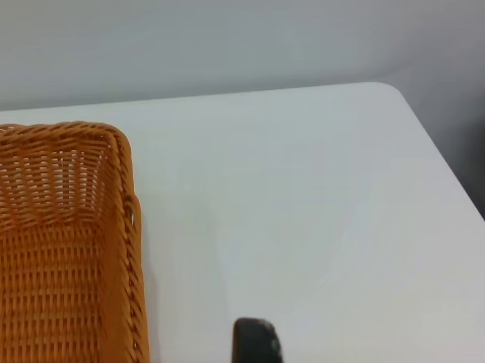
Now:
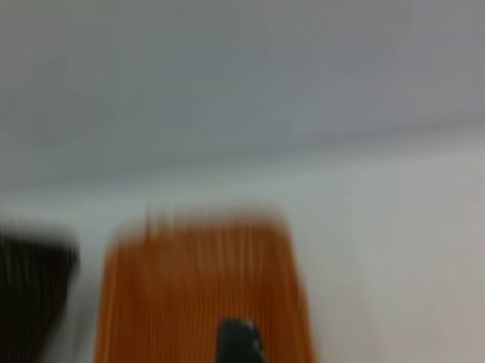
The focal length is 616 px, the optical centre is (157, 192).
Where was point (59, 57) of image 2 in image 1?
out of view
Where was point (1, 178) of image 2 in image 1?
out of view
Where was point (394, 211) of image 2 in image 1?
[240, 137]
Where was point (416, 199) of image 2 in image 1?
[264, 127]
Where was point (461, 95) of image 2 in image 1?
[314, 23]
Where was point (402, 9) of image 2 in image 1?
out of view
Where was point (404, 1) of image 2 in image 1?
out of view
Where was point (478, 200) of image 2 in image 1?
[328, 130]
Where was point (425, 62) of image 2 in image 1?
out of view
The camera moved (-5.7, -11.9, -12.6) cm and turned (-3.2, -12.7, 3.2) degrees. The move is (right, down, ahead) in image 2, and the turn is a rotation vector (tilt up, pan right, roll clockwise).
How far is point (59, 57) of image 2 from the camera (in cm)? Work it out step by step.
Match in image 1: out of view, so can't triangulate
Estimated depth ≈ 70.5 cm
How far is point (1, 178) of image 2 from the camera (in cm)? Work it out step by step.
Match in image 1: out of view, so can't triangulate
Estimated depth ≈ 85.0 cm
